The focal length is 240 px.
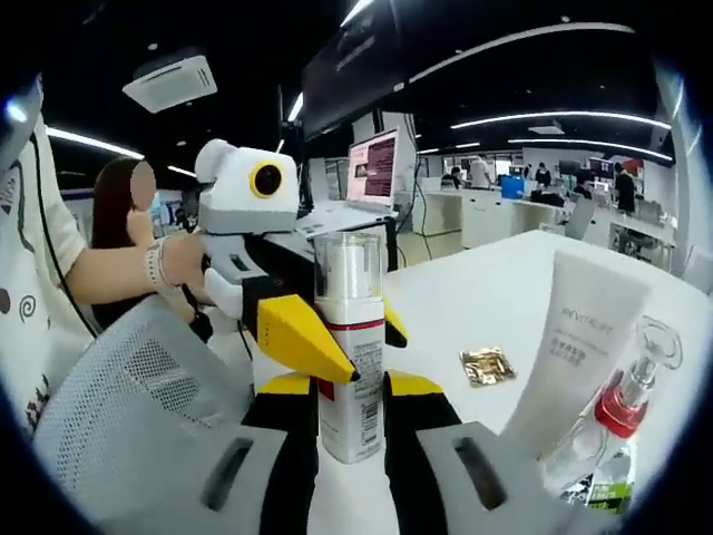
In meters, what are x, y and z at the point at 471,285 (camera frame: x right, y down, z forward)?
(0.251, 0.037, 0.454)

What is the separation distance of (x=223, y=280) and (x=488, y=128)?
5.849 m

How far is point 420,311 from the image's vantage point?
398 millimetres

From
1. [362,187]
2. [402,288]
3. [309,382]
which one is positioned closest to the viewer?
[309,382]

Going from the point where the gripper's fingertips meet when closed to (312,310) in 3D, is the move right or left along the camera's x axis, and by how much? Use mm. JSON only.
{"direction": "left", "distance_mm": 30}

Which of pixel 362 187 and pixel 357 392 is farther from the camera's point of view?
pixel 362 187

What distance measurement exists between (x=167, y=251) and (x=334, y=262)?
0.195 metres

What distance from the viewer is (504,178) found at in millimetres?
2161

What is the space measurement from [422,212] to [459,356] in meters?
3.481

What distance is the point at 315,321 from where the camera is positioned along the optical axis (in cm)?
9.7

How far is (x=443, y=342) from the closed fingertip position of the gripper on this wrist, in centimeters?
22.2

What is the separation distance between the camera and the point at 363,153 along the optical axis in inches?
28.50

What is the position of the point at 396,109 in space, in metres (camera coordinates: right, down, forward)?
(0.848, -3.150, 3.865)

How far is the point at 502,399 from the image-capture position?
19.0 centimetres

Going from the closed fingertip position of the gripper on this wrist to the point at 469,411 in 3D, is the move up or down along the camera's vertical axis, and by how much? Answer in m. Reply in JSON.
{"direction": "down", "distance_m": 0.095}

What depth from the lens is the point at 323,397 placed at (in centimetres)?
10.4

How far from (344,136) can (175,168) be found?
3.634 meters

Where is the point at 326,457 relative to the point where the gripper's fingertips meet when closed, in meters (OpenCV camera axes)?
(-0.036, 0.122, 0.039)

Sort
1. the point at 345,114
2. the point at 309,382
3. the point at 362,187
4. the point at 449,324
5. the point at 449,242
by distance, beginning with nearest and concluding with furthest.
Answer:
the point at 309,382, the point at 449,324, the point at 345,114, the point at 362,187, the point at 449,242

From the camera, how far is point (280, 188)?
163mm

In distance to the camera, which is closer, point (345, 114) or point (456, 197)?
point (345, 114)

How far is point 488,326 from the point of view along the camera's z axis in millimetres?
321

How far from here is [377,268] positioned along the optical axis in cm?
10.8

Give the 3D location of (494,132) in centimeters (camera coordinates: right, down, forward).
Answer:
(314.1, -304.2, 392.0)

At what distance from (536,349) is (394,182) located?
508 millimetres

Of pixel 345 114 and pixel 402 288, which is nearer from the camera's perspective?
pixel 402 288
